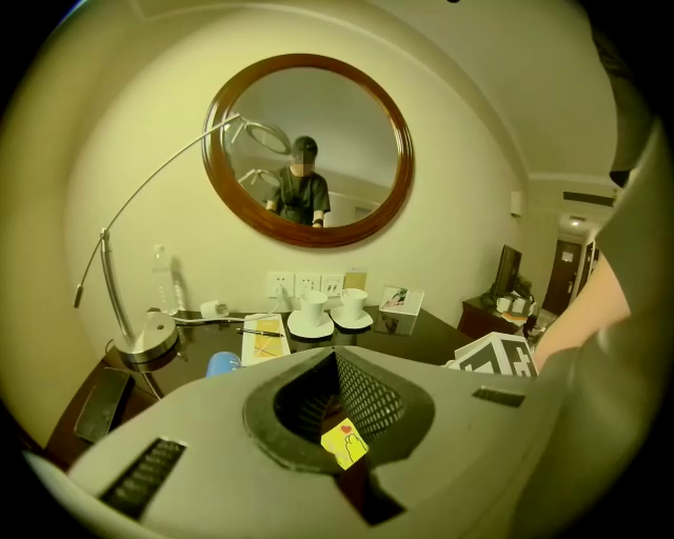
Question: Tell me the distance from the viewpoint to pixel 421,358. Give it in cm. Number only.
Answer: 36.9

Question: Can you tell how far pixel 469,166 is from the camera? Give it in cm. Number only.
Answer: 76.6

Question: how far away is pixel 339,128 from the camera in this shot
Give it in cm. Number only.
Answer: 46.9

Question: Between pixel 224,324 and pixel 418,319, what's closest to the camera?
Answer: pixel 224,324

Question: Could you estimate how far pixel 259,199 is from the camera? Give it in cm. Number only.
Answer: 43.2

Question: Need depth of pixel 459,171 from the camera. Give it in cm. Number only.
Answer: 73.4

